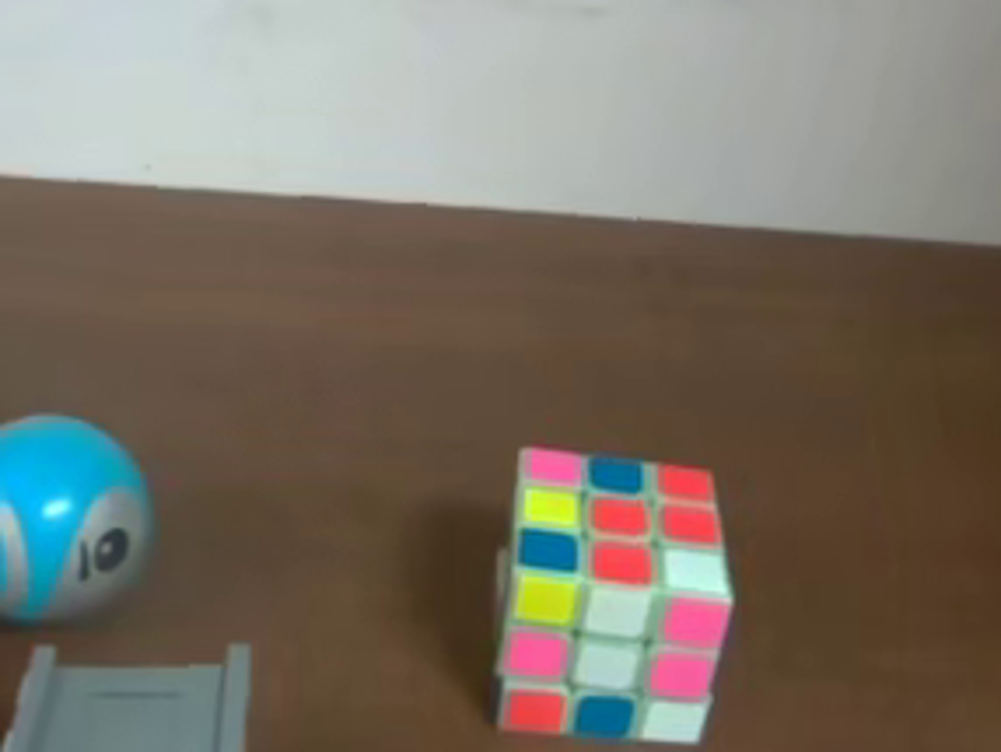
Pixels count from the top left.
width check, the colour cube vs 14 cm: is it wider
No.

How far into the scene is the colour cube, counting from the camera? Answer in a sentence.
The z-distance from the camera to the colour cube is 29.3 cm.

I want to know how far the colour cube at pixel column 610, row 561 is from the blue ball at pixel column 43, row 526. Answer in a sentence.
The estimated distance from the blue ball at pixel column 43, row 526 to the colour cube at pixel column 610, row 561 is 15.1 cm.

